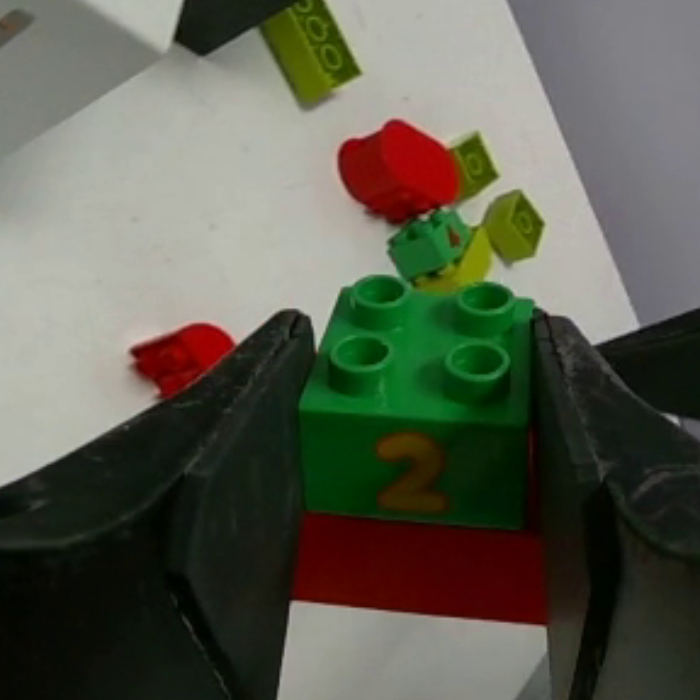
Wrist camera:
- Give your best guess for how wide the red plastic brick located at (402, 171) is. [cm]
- 5.9 cm
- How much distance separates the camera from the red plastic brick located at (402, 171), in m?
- 0.493 m
